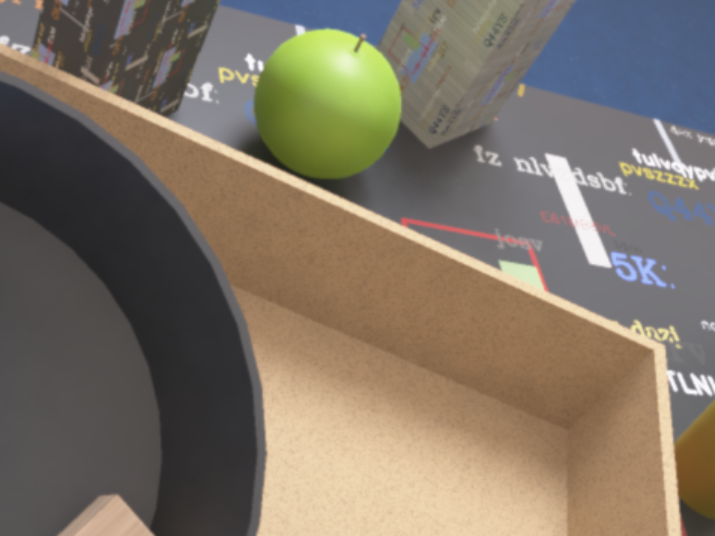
> If you measured straight from pixel (497, 346) to pixel (271, 368) with a ruler, what would you get?
Looks like 11.2 centimetres.
> How far off is pixel (245, 298) from whoever took this picture?
Estimated at 48.7 centimetres.
> Compute the depth of pixel (497, 346) in camera coordinates.
It's roughly 48.9 centimetres from the lens.
> i need the depth for pixel (271, 368)
Estimated at 46.4 centimetres.
> Looking at this photo, what's the depth of pixel (90, 158)?
31.5 centimetres, roughly.
> Give me the depth of pixel (33, 296).
33.1 centimetres from the camera.
